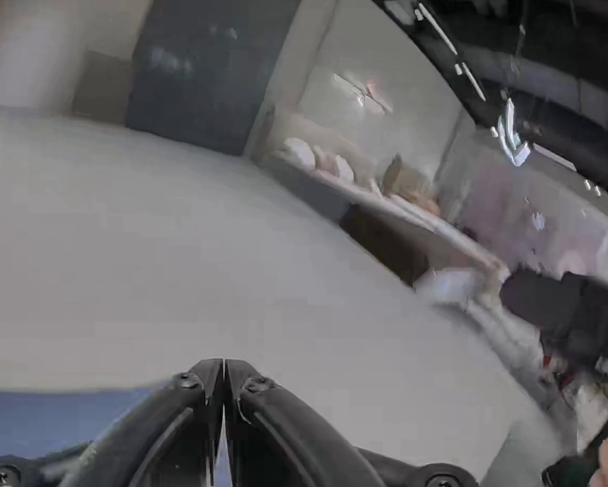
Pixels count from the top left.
How far away does point (27, 400) sit from the point where this was shot (inches)? Reply in plain English. It's roughly 5.3 inches from the lens.
depth of point (37, 64)
Answer in inches. Reply in plain English. The depth is 57.0 inches.
Does point (439, 129) or point (344, 247) sit farther from the camera? Reply in plain English. Point (439, 129) is farther.
How much is the distance from point (27, 400) to point (91, 126) (inches)? Reply in plain English. Close to 44.2 inches.
